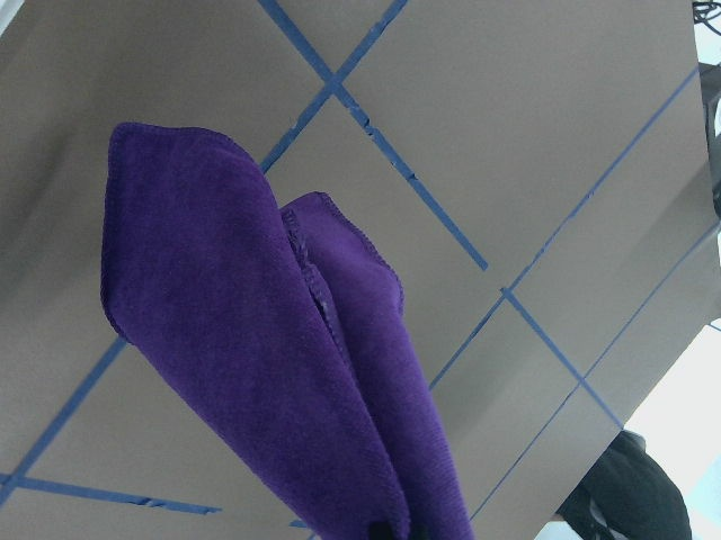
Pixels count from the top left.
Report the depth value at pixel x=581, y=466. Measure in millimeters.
885 millimeters

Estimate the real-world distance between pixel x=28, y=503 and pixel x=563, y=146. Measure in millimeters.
595 millimeters

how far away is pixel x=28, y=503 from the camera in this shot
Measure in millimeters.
319 millimeters

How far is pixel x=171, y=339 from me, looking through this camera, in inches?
8.4 inches

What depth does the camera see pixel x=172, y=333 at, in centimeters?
21.3 centimeters

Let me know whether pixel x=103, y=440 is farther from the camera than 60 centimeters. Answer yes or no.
no

